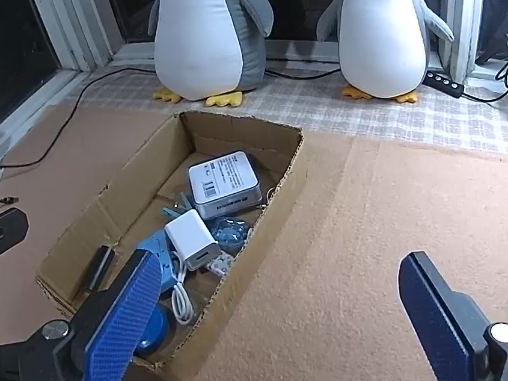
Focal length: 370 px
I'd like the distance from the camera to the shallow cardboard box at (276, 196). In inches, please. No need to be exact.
Roughly 12 in.

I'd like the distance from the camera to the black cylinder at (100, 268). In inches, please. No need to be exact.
Roughly 13 in.

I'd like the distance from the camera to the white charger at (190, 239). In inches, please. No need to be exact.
Roughly 13 in.

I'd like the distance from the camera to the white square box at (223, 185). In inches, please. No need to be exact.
Roughly 14 in.

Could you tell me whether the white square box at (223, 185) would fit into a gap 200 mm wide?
Yes

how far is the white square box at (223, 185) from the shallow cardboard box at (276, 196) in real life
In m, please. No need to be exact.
Close to 0.07 m.

